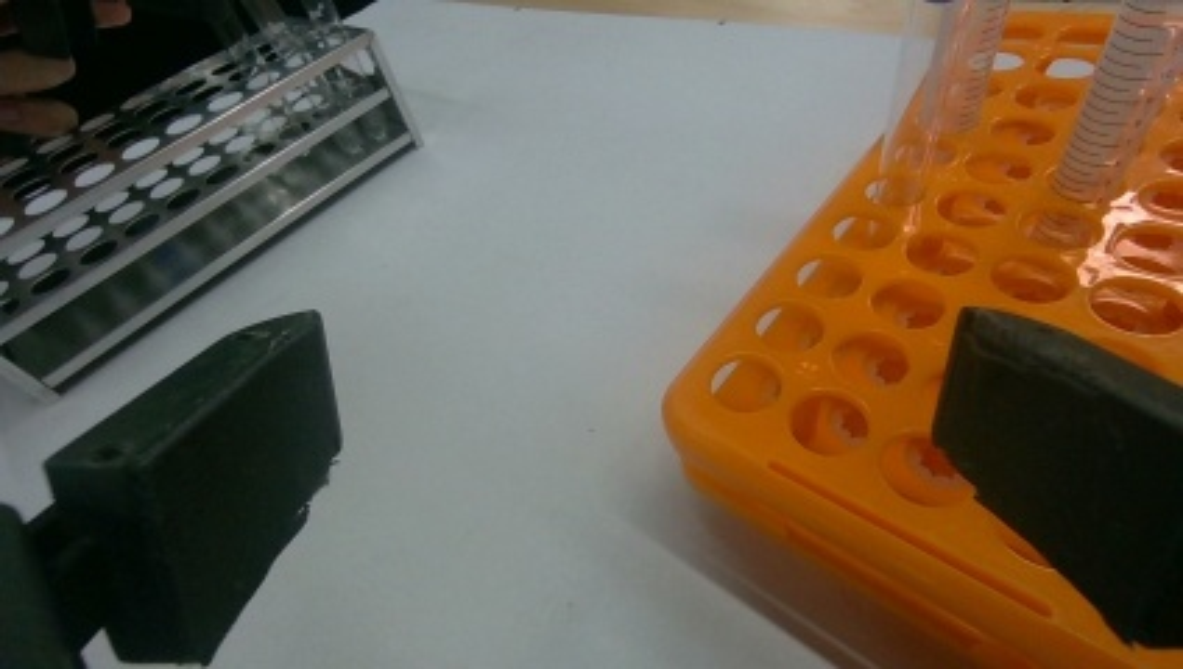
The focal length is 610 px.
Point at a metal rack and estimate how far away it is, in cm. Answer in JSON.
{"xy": [146, 199], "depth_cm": 31.6}
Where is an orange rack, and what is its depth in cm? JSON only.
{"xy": [802, 397], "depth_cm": 15.0}
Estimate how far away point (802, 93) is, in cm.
33.2
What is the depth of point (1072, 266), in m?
0.159
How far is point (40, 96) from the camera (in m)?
0.307
